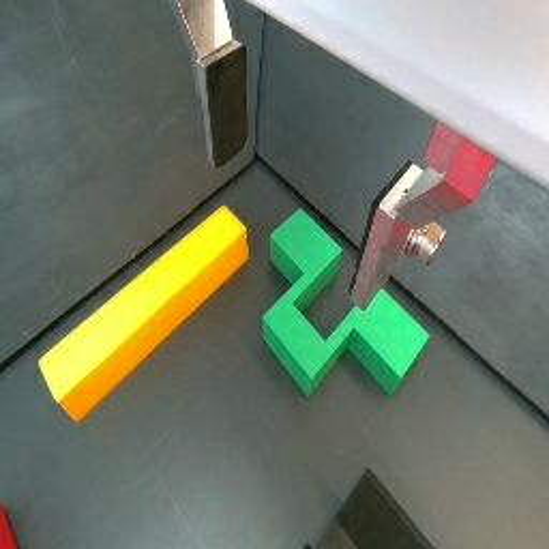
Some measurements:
<question>What's the depth to the green block located at 303,333?</question>
<answer>29.4 centimetres</answer>
<question>Given the spot at pixel 174,202 and the spot at pixel 314,490, return the one farther from the camera.</question>
<answer>The spot at pixel 174,202</answer>
<question>Range to the spot at pixel 110,28?</question>
<answer>33.0 centimetres</answer>
<question>Quick check: how far is the green block located at 303,333 from the spot at pixel 314,490?</question>
<answer>9.4 centimetres</answer>
<question>Distance from the spot at pixel 110,28 to the spot at pixel 43,406?</question>
<answer>27.6 centimetres</answer>
<question>Measure the spot at pixel 494,194 to the spot at pixel 71,380, straight line.</question>
<answer>35.4 centimetres</answer>
<question>Q: distance between the spot at pixel 174,202 and the spot at pixel 442,395?</question>
<answer>31.1 centimetres</answer>
<question>Is it more than 60 centimetres from the camera to the spot at pixel 71,380?</question>
<answer>No</answer>
